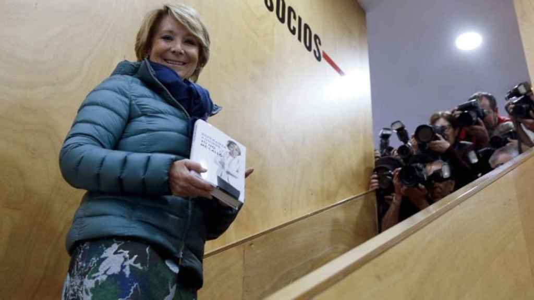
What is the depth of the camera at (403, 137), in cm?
249.0
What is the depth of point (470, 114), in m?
2.434
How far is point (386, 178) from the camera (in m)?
2.691
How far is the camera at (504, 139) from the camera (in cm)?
242.0
